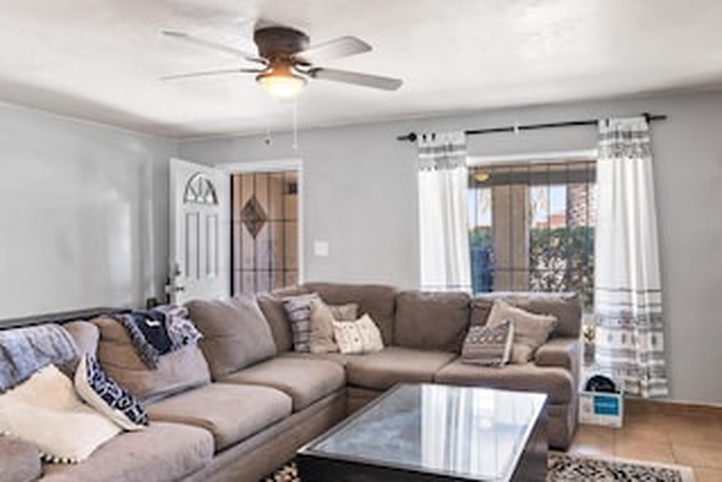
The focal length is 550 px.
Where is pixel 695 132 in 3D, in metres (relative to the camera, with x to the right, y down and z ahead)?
(2.56, -0.83, 3.93)

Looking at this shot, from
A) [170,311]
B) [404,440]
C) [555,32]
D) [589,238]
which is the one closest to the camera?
[404,440]

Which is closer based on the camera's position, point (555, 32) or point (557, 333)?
point (555, 32)

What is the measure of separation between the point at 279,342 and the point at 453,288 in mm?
1517

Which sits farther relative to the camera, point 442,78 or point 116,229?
point 116,229

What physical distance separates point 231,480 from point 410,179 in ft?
9.86

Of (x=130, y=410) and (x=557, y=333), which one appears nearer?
(x=130, y=410)

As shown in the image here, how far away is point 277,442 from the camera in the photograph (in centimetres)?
319

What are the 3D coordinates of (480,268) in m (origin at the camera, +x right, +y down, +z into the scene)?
(1.12, 0.24, 4.91)

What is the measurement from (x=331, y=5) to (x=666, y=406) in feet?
12.3

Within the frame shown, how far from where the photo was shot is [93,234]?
17.4 ft

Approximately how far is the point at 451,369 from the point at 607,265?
1568 mm

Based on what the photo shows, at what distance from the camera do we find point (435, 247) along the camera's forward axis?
4.78 m

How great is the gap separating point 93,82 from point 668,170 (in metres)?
4.18

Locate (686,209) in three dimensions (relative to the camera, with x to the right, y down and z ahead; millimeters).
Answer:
(2506, -246, 3971)

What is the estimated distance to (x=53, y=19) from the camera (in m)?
2.82

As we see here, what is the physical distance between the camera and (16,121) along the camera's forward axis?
15.4 feet

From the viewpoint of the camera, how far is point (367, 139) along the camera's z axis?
5235mm

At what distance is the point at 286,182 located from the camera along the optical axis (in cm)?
659

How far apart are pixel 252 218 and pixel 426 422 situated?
14.8ft

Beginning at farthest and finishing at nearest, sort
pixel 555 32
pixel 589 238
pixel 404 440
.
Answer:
pixel 589 238, pixel 555 32, pixel 404 440

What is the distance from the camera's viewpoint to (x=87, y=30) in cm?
295

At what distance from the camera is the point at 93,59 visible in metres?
3.43
